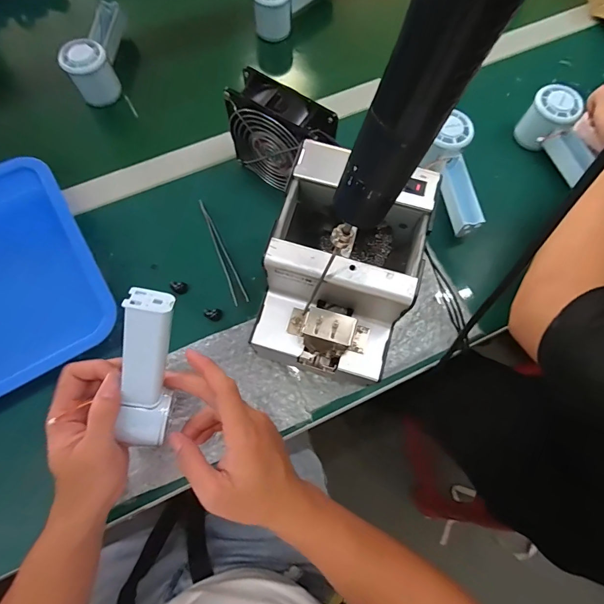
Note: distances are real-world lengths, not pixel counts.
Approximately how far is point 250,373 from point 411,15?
34.0 centimetres

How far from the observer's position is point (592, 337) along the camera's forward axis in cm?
30.2

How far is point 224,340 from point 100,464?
168mm

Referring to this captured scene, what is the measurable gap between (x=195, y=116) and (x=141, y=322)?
24.53 inches

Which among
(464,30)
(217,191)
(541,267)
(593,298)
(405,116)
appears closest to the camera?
(464,30)

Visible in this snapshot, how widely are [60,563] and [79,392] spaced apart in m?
0.14

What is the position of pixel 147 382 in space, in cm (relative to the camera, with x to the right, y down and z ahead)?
(-12.3, 6.4, 29.7)

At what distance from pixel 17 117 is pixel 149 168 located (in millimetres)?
743

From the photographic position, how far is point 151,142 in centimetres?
68.2

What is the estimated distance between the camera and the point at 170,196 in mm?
475

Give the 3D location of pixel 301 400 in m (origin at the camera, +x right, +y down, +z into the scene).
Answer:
(0.000, 0.107, 0.406)

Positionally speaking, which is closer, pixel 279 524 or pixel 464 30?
pixel 464 30

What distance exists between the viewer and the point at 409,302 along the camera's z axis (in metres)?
0.29

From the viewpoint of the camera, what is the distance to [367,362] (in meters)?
0.34

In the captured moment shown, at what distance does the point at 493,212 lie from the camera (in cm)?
46.8

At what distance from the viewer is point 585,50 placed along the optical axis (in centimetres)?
58.1

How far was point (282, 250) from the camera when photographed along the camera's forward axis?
0.30 metres

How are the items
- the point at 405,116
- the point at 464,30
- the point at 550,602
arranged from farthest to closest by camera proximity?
1. the point at 550,602
2. the point at 405,116
3. the point at 464,30

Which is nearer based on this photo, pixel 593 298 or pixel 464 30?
pixel 464 30

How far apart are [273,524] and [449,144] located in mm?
440

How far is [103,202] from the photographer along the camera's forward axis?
0.48m

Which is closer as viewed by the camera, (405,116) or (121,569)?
(405,116)

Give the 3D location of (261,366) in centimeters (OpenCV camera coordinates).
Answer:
(-4.5, 7.1, 41.3)
